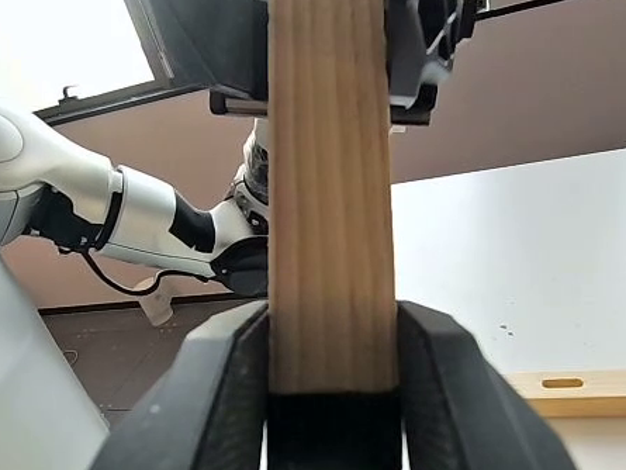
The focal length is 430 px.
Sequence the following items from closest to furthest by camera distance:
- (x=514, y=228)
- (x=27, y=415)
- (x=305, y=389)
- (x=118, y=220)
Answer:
(x=305, y=389) → (x=27, y=415) → (x=118, y=220) → (x=514, y=228)

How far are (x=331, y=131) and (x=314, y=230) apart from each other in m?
0.027

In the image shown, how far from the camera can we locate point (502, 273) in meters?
0.504

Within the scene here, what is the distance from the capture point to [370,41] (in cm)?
12.2

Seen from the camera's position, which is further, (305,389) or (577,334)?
(577,334)

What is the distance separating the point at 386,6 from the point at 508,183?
2.224ft

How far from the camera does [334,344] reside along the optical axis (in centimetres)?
9.8

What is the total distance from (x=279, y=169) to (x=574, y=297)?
0.436m

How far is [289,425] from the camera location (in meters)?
0.095

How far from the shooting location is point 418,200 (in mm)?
765

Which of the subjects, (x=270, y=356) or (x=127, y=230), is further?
(x=127, y=230)

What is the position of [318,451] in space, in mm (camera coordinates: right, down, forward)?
(1, 50, 93)

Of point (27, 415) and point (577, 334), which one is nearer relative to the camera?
point (27, 415)

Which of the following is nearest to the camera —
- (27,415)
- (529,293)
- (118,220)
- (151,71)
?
(27,415)

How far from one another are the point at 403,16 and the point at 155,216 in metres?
0.316

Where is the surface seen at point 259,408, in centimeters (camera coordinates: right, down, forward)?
(-1.1, 3.7, 8.8)

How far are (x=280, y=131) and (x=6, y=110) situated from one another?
31.3 cm

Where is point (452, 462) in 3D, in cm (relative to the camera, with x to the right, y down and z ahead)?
(2.0, 3.2, 5.6)

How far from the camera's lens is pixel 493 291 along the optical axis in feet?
1.568

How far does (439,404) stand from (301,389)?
0.132 ft

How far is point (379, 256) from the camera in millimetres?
103

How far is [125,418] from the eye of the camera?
64mm

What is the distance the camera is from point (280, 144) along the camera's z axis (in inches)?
4.49
